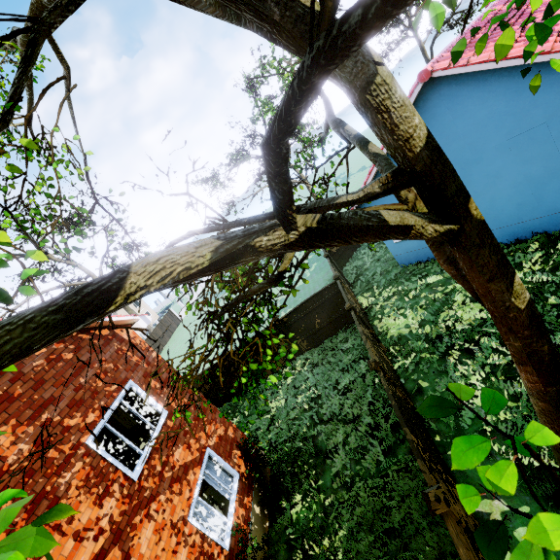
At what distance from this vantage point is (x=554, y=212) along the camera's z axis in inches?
409

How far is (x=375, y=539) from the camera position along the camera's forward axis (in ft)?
23.0

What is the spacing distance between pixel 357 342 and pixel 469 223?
10.5 meters

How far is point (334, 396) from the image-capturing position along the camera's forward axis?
11353 mm

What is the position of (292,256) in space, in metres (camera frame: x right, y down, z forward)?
(0.13, -0.25, 3.25)

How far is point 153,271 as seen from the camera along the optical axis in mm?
1626

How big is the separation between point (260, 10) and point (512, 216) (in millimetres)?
12261

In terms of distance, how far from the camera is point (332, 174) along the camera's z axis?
23.2 feet

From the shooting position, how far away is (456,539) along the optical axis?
4.21m

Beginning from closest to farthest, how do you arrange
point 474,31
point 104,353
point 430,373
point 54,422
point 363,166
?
1. point 474,31
2. point 54,422
3. point 104,353
4. point 430,373
5. point 363,166

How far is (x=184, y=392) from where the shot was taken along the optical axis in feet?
31.4

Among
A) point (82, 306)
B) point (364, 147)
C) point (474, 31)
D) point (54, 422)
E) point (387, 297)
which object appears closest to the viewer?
point (82, 306)

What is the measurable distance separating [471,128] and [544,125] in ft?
6.16

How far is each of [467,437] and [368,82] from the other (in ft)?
9.18

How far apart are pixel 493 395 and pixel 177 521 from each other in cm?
837

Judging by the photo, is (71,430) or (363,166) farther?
(363,166)

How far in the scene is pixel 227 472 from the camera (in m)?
9.24

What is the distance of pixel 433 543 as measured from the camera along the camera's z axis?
6.18 meters

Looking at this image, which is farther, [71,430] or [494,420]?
[494,420]

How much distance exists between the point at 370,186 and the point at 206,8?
7.54 feet

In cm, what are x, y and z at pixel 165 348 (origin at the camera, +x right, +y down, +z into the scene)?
(-1366, 822, 3706)

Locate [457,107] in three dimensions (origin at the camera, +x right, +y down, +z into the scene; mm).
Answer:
(5652, -5488, 9996)

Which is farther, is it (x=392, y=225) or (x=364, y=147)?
(x=364, y=147)
